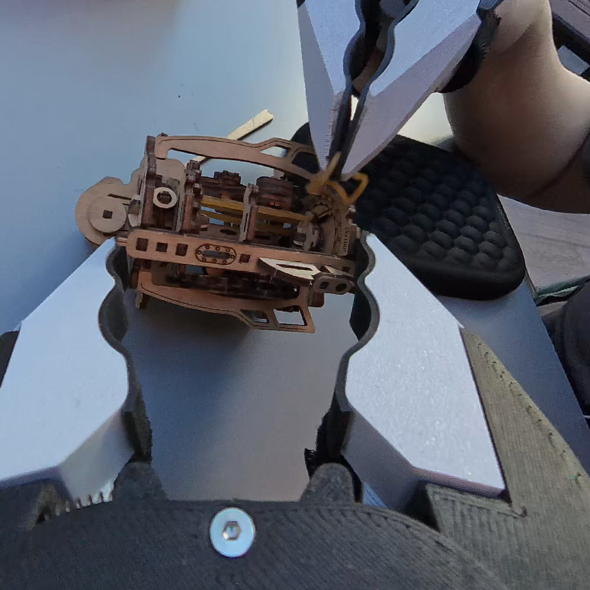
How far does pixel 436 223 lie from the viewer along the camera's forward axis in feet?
0.871

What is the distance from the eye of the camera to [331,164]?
4.89 inches

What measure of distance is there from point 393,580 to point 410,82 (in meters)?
0.127

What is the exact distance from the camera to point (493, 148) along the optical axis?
0.320m

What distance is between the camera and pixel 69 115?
7.25 inches

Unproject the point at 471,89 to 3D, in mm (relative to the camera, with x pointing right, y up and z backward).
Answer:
(122, 147, -277)

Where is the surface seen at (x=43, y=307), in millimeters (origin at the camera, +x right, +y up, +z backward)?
(-64, -3, -88)

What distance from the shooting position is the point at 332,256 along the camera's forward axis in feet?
0.445

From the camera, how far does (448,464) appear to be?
6.8 centimetres

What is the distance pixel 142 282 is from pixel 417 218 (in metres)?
0.191

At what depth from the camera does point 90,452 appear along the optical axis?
0.063 metres

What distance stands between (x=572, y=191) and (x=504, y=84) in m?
0.130

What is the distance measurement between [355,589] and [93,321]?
7.2 centimetres

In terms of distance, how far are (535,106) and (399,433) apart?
0.312m

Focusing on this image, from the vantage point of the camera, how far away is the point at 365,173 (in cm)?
25.5

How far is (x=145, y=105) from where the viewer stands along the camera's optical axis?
21.2 centimetres

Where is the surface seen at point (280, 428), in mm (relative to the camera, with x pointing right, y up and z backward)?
(-8, -59, -175)
